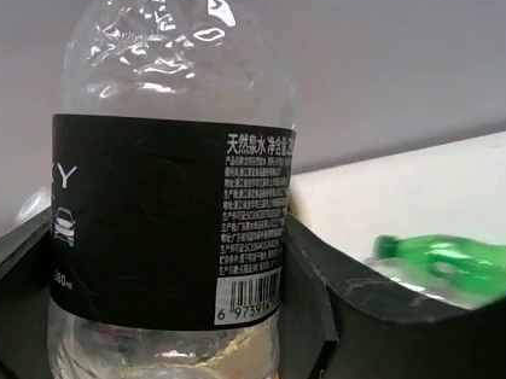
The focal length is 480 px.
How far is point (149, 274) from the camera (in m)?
0.097
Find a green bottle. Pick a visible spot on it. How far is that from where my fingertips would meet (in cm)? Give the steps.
Where the fingertips would meet: at (169, 213), depth ≈ 14.9 cm
Green bottle: at (476, 267), depth ≈ 50.7 cm
Forward = object depth - fingertip depth = 50.7 - 14.9 = 35.8 cm
Right of the fingertips ≈ 31.9 cm
Down from the fingertips ≈ 9.9 cm
Distance = √(forward² + right² + down²) = √(35.8² + 31.9² + 9.9²) = 49.0 cm
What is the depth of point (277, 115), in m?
0.106
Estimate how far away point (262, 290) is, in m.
0.079
